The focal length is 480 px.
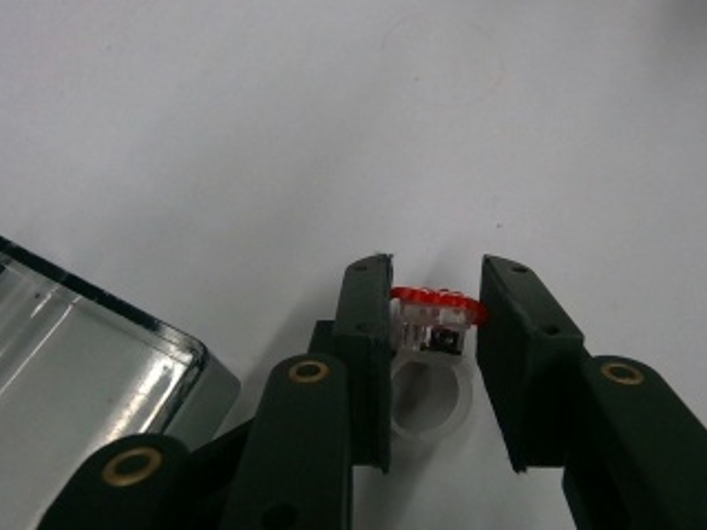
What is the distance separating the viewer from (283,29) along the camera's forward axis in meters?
0.156

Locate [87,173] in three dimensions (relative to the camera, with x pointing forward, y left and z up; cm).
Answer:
(13.6, 7.2, 2.5)

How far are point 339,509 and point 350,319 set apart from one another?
0.035 m

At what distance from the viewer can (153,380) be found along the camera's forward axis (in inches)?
4.46

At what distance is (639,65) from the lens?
6.18 inches

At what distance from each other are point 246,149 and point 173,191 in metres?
0.023

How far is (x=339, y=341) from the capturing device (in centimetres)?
7.4

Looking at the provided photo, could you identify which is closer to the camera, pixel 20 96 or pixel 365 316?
pixel 365 316

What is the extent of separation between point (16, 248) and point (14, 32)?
0.076 meters

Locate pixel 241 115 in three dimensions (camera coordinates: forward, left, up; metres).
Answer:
(0.144, 0.032, 0.044)

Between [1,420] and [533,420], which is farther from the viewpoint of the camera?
[1,420]

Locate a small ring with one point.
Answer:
(431,387)

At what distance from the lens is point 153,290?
124 millimetres

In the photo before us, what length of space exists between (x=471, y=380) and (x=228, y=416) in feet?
0.187

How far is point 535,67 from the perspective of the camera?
15.5 centimetres

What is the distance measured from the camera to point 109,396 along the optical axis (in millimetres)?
112

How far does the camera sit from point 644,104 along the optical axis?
151mm

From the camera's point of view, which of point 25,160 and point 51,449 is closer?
point 51,449
